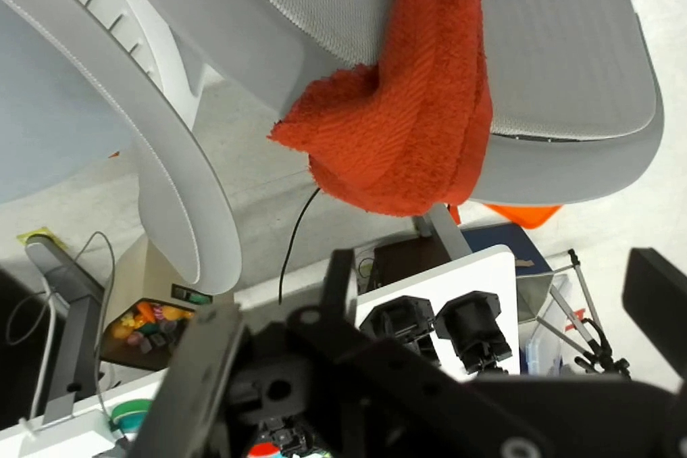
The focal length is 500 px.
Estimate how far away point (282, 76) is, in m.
0.26
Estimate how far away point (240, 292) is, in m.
1.65
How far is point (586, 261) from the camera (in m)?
2.09
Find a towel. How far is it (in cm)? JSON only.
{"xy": [412, 120], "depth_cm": 27.5}
